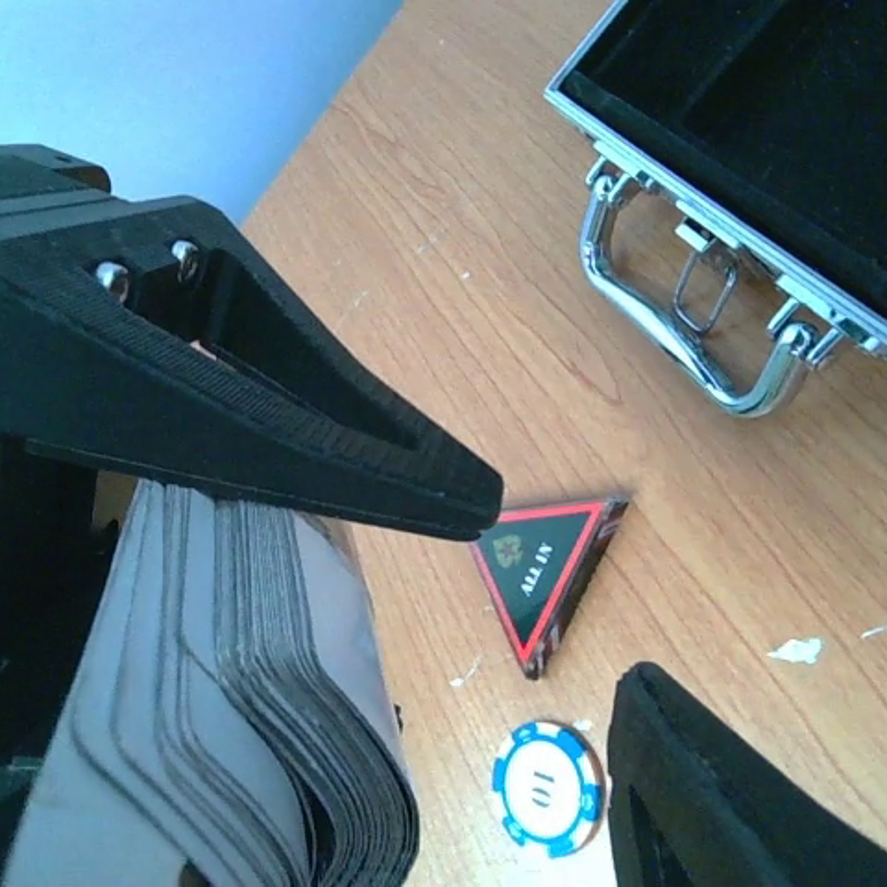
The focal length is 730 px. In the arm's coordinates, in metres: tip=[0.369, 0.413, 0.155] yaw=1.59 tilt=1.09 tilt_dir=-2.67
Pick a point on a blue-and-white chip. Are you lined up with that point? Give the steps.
Blue-and-white chip: at (549, 784)
Spot straight below the gripper: (439, 686)
Error right in the image ≈ -0.075 m (measured in the arm's xy plane; from this camera angle, the point appears right of the landing spot)
Error up in the image ≈ -0.013 m
Image right, in the arm's axes = (cos(yaw), sin(yaw)) = (cos(1.59), sin(1.59)) = (-0.019, 1.000)
Image up, in the arm's axes = (-sin(yaw), cos(yaw)) = (-1.000, -0.019)
Move = error right · image right + error up · image up = -0.075 · (-0.019, 1.000) + (-0.013) · (-1.000, -0.019) = (0.014, -0.075) m
Goal = tip + move = (0.369, 0.413) + (0.014, -0.075) = (0.383, 0.338) m
Distance to move = √(0.014² + (-0.075)²) = 0.076 m
Lined up (within 0.02 m)? 0.076 ≥ 0.02, so no
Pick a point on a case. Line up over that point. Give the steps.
Case: at (832, 143)
Spot straight below the gripper: (439, 686)
Error right in the image ≈ 0.052 m
Error up in the image ≈ 0.167 m
Image right, in the arm's axes = (cos(yaw), sin(yaw)) = (cos(1.59), sin(1.59)) = (-0.019, 1.000)
Image up, in the arm's axes = (-sin(yaw), cos(yaw)) = (-1.000, -0.019)
Move = error right · image right + error up · image up = 0.052 · (-0.019, 1.000) + 0.167 · (-1.000, -0.019) = (-0.168, 0.049) m
Goal = tip + move = (0.369, 0.413) + (-0.168, 0.049) = (0.201, 0.462) m
Distance to move = √((-0.168)² + 0.049²) = 0.175 m
Already lined up (within 0.02 m)? 0.175 ≥ 0.02, so no
